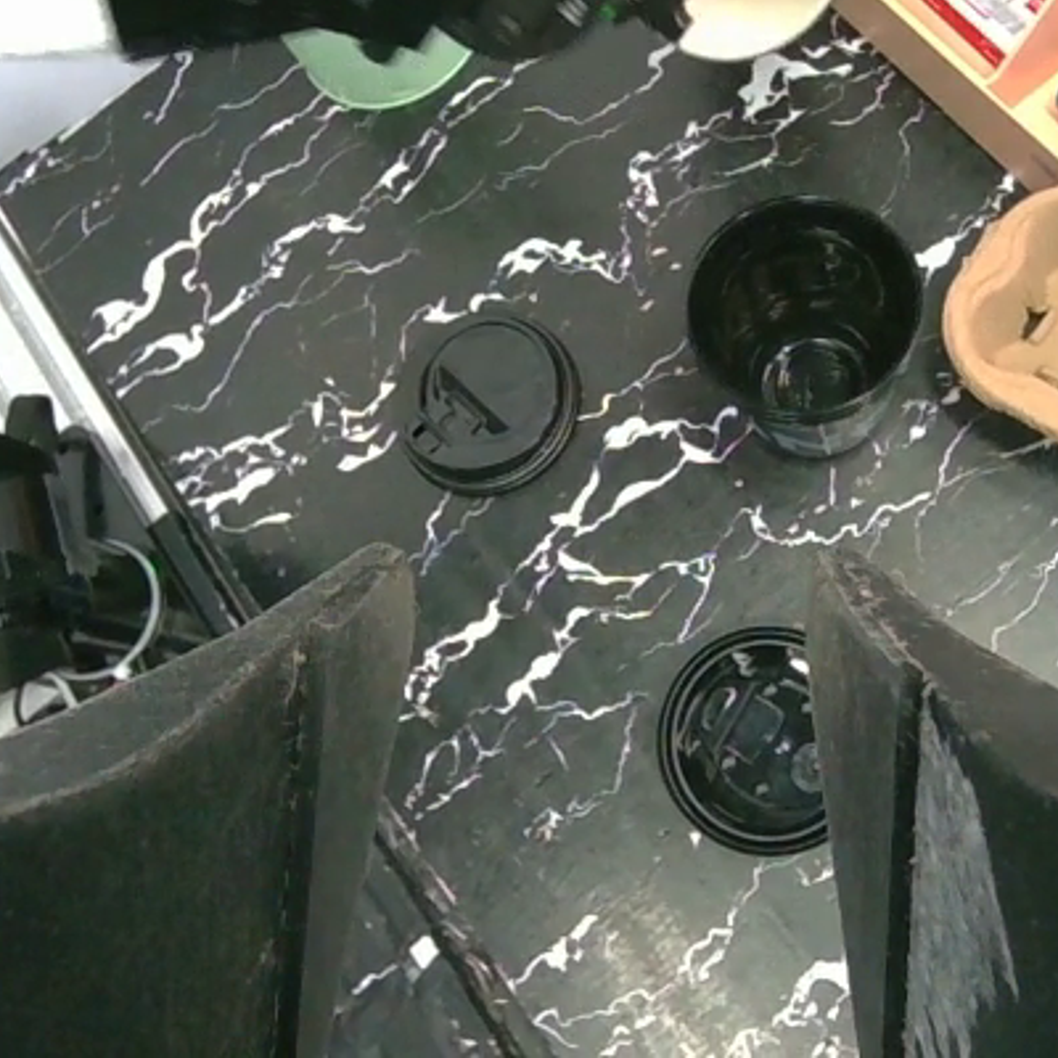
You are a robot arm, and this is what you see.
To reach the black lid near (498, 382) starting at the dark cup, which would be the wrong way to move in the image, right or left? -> right
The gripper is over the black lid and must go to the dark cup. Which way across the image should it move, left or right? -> right
